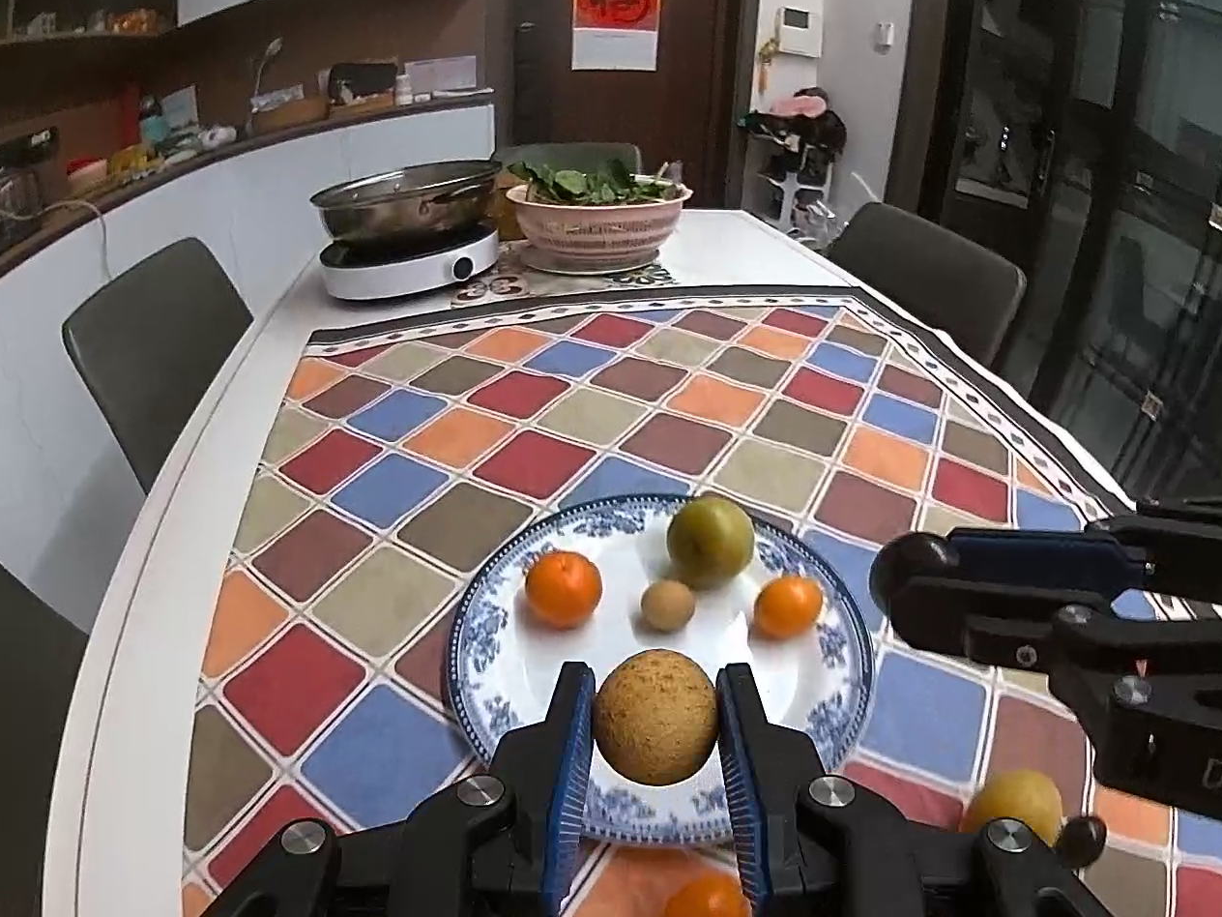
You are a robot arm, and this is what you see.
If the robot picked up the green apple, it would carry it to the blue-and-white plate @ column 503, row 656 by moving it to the left in the frame.
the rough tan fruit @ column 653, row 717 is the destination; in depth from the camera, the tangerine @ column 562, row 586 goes closer
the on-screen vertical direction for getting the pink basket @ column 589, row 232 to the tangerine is down
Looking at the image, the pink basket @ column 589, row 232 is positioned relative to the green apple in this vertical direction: up.
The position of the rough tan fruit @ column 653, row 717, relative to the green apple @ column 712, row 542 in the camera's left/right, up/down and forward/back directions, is 1.2 inches to the left, 1.1 inches down and 8.4 inches back.
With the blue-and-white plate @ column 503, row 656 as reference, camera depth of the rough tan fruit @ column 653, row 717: closer.
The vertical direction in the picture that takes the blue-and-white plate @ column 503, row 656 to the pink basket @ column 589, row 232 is up.
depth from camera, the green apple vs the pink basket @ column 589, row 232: closer
